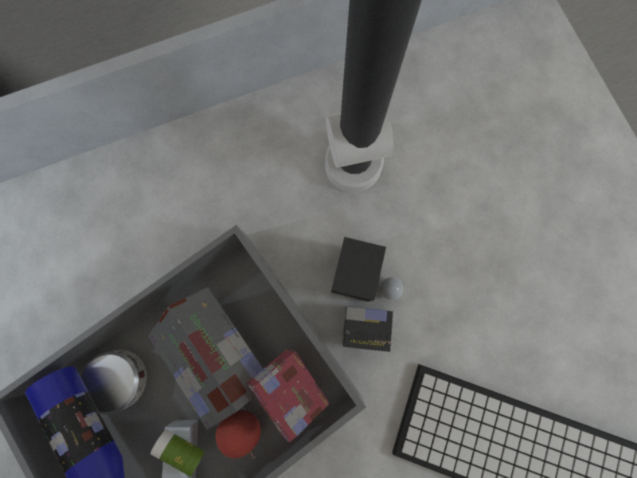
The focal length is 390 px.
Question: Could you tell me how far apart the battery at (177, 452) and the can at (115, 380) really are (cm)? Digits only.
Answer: 14.0

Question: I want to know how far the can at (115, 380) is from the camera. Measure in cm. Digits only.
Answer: 54.9

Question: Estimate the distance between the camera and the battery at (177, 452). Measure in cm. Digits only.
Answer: 49.9

